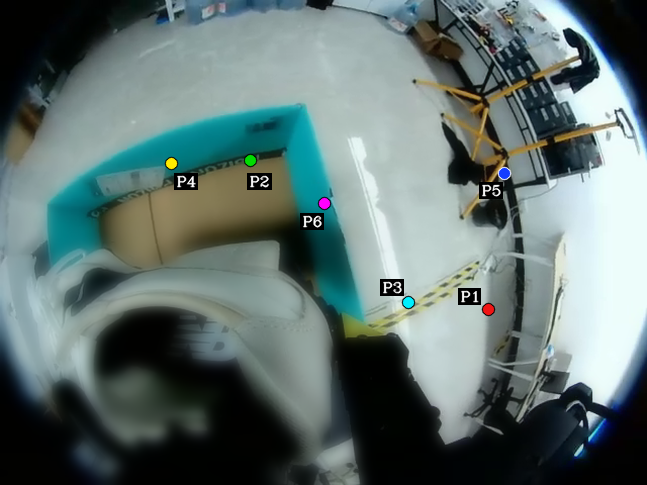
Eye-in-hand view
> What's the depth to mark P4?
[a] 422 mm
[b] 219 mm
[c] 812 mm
b
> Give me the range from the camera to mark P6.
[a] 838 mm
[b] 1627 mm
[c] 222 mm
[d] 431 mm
c
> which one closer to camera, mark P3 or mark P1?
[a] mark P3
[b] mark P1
a
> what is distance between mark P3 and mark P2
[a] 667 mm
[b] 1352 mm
b
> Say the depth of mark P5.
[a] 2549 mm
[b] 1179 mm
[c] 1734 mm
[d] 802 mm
c
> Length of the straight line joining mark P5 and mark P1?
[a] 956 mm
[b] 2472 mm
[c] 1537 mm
c
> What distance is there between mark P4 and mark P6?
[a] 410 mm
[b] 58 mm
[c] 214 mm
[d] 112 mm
c
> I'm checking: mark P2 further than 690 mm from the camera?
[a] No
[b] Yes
a
